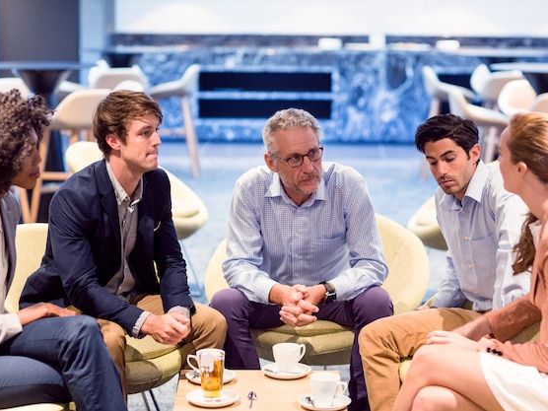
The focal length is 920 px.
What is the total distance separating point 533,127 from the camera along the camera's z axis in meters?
2.43

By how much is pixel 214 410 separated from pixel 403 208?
527 cm

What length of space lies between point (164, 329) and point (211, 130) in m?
9.48

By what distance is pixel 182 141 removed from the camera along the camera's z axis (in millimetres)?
12624

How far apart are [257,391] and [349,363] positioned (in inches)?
29.4

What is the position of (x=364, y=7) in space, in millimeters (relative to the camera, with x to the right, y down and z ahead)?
(1333, -2929, 13665)

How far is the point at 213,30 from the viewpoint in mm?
13702

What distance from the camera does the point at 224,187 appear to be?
8.61 m

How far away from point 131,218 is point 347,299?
0.81 metres

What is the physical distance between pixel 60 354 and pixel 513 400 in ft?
3.98

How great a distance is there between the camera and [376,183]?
8.83 metres

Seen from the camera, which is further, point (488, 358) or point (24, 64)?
point (24, 64)

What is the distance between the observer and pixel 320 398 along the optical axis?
8.30 feet

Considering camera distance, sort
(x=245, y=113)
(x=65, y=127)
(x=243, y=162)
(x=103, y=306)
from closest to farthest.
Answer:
(x=103, y=306) < (x=65, y=127) < (x=243, y=162) < (x=245, y=113)

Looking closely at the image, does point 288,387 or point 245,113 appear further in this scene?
point 245,113

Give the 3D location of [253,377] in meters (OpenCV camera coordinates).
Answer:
(-0.06, 0.52, 2.80)

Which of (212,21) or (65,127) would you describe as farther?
(212,21)

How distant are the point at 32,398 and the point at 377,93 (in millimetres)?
9877

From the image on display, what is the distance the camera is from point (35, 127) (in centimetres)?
261

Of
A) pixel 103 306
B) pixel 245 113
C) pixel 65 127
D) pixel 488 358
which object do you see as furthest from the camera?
pixel 245 113

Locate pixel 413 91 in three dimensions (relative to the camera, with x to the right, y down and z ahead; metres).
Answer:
(1.79, -1.47, 11.89)

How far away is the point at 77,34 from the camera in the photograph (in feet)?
38.0

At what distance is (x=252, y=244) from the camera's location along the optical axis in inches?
135
